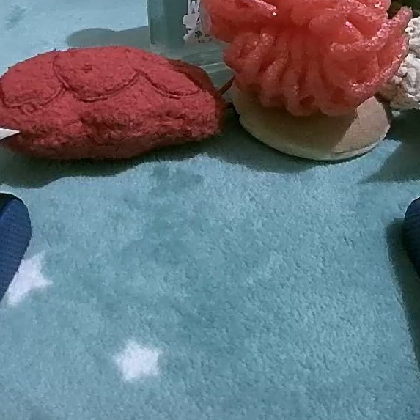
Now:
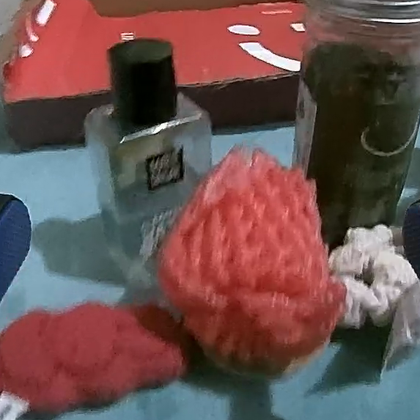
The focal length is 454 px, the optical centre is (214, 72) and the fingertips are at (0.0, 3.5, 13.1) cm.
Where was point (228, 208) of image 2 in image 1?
out of view
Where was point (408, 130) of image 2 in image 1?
out of view
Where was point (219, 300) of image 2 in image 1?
[267, 7]
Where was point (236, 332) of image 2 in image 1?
[283, 57]
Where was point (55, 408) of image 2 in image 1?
[47, 144]
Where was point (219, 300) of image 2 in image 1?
[267, 8]
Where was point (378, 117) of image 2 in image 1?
out of view
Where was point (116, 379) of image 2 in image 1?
[133, 108]
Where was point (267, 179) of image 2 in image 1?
out of view
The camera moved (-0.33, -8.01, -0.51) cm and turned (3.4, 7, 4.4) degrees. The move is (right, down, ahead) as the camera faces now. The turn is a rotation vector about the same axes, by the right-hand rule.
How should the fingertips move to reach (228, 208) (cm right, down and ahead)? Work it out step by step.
In image 1: out of view, so can't triangulate
Depth ≈ 14.4 cm
Right of the camera ≈ 0.4 cm
Down from the camera ≈ 4.5 cm
From the fingertips = (right, down, depth) - fingertips = (0.4, 4.5, 14.4) - (0.0, 3.5, 13.1) = (0.4, 1.0, 1.3) cm
If I closed now, would that point be between the fingertips? maybe
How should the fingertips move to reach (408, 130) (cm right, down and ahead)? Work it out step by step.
In image 1: out of view, so can't triangulate
Depth ≈ 17.5 cm
Right of the camera ≈ 8.0 cm
Down from the camera ≈ 2.4 cm
From the fingertips = (right, down, depth) - fingertips = (8.0, 2.4, 17.5) - (0.0, 3.5, 13.1) = (8.0, -1.1, 4.4) cm
If I closed now, would that point be between the fingertips? no
